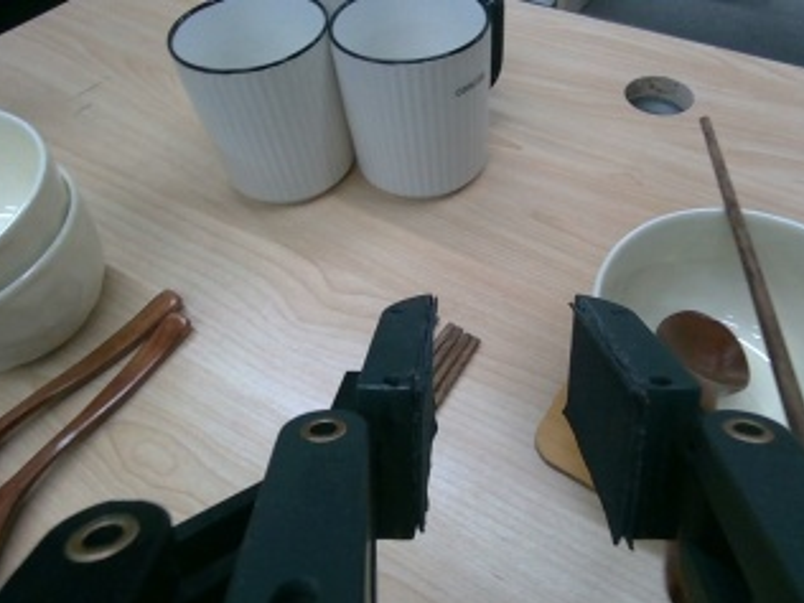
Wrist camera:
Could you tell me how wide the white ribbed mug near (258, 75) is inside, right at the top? approx. 78 millimeters
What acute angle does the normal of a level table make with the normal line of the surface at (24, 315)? approx. 74°
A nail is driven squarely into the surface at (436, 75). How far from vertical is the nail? approx. 88°
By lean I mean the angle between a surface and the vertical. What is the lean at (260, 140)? approx. 1°
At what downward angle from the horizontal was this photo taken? approx. 53°
